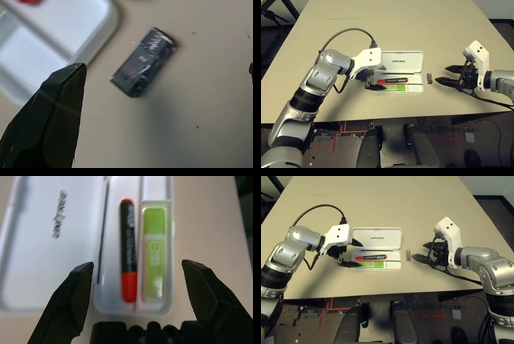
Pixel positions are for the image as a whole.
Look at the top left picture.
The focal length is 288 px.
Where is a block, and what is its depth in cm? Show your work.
Location: (142, 61)
Edges: (122, 91), (168, 34)
Span in the image = sqrt((168 - 122)^2 + (91 - 34)^2) = 73 px
Real span: about 4.3 cm
Depth = focal length * real span / span in the image = 288 * 4.3 / 73 = 17.0 cm
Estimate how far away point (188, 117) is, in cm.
16.8
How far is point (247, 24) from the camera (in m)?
0.177
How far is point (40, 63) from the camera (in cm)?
18.9
